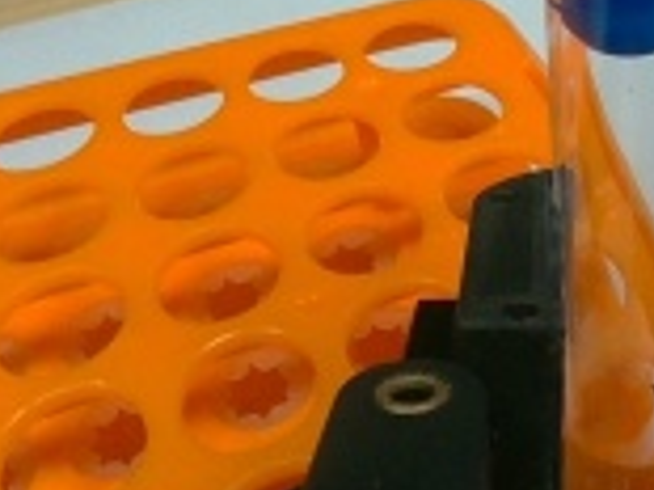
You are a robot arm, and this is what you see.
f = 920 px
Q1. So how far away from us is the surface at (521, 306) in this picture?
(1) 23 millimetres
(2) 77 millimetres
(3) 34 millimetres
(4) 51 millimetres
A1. 2

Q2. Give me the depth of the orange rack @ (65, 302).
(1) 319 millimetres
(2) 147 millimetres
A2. 2

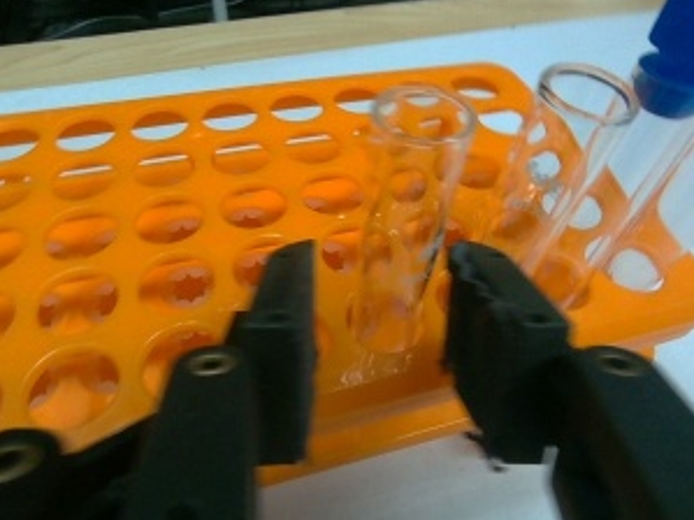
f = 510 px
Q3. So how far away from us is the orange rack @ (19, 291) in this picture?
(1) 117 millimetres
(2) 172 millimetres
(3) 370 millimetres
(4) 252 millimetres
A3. 1

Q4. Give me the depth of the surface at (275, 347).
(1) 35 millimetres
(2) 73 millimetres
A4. 2

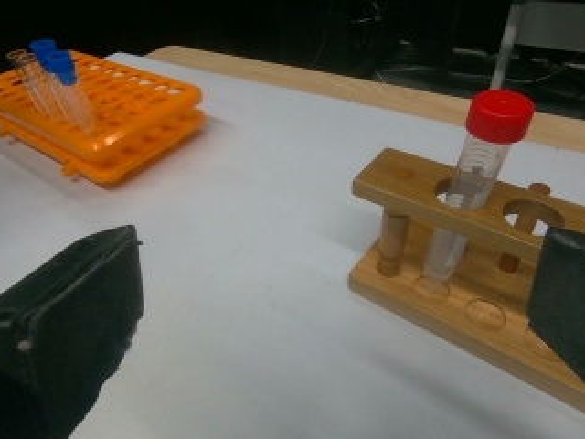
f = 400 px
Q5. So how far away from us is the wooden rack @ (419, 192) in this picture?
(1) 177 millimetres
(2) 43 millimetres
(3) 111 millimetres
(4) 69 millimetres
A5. 1

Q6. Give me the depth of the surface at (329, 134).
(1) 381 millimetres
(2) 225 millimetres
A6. 1

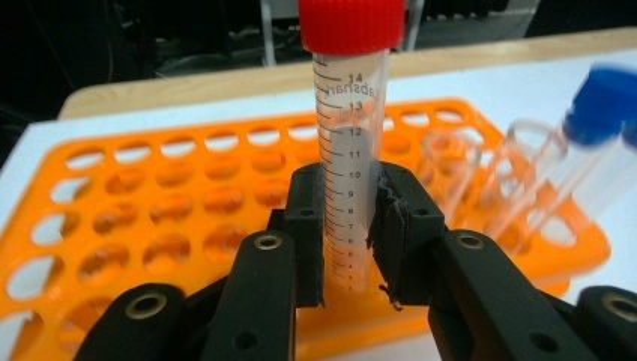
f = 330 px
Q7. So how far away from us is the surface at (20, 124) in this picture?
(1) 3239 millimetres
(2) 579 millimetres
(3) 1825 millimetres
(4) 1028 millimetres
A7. 4

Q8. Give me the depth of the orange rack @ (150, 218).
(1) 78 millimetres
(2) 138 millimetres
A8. 2

